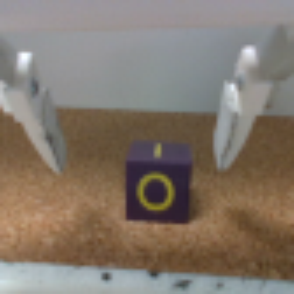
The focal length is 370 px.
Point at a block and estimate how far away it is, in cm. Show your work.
Position in the image: (155, 187)
Opposite edges: (127, 182), (187, 182)
Apparent size = 187 − 127 = 60 px
True size ≈ 3.2 cm
Depth = focal length × true size ÷ apparent size = 370 × 3.2 ÷ 60 = 19.7 cm
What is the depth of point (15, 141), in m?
0.331
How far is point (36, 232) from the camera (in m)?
0.193
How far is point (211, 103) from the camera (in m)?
0.445
